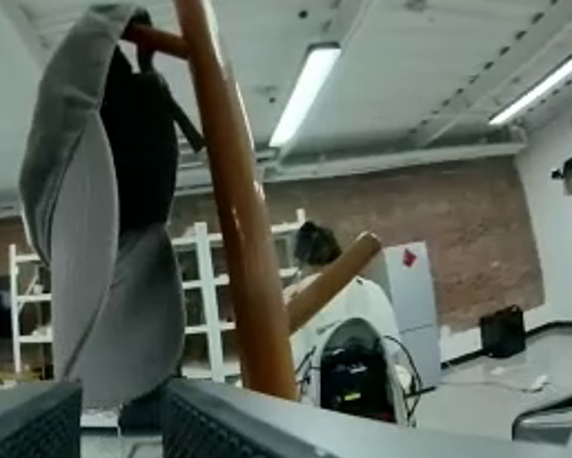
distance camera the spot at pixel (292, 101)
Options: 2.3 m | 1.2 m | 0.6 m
2.3 m
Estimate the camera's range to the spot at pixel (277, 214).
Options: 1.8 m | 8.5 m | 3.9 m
3.9 m
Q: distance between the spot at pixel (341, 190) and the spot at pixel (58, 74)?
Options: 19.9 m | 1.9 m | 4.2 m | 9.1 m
4.2 m
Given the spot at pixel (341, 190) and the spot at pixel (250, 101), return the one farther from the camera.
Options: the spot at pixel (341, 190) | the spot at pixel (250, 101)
the spot at pixel (341, 190)
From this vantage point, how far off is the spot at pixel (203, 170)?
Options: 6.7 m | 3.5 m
3.5 m
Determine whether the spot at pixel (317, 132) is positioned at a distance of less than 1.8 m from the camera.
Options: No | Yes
No
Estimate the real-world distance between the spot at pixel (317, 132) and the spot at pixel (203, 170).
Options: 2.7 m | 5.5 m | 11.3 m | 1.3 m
1.3 m
